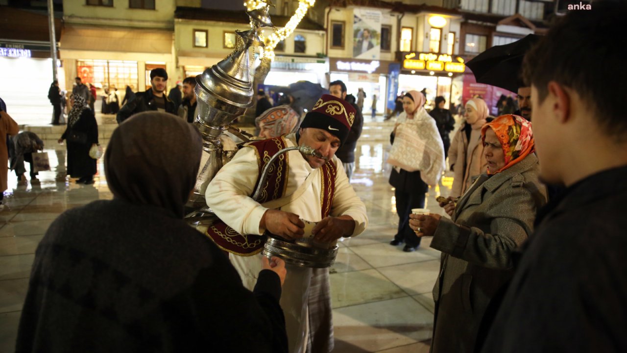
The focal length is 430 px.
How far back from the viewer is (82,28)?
914 inches

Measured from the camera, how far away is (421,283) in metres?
4.37

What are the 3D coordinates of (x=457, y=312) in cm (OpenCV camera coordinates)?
(73, 69, 218)

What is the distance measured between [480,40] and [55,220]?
113 feet

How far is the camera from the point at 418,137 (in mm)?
5191

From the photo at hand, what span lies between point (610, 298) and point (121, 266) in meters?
1.02

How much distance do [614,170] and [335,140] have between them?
1526 millimetres

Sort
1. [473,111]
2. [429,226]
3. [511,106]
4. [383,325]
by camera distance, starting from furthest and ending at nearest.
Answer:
[511,106] > [473,111] > [383,325] > [429,226]

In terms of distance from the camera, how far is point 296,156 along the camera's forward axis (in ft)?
7.15

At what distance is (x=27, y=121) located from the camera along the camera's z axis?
1633cm

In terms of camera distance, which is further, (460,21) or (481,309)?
(460,21)

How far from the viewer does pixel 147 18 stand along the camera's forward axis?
80.0 ft

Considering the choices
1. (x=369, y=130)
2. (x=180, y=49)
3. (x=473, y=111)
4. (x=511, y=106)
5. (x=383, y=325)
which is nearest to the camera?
(x=383, y=325)

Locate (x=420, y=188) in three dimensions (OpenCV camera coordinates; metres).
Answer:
(1.30, 0.15, 5.24)

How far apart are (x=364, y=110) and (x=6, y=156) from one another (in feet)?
81.9

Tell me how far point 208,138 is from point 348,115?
2.59ft

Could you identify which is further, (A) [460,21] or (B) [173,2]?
(A) [460,21]

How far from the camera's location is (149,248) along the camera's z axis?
108 cm

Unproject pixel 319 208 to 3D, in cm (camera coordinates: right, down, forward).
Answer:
(3, 17, 230)

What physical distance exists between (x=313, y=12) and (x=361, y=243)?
26.5 metres

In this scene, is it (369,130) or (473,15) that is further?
(473,15)

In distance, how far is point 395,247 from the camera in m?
5.38

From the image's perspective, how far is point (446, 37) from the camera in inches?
1171
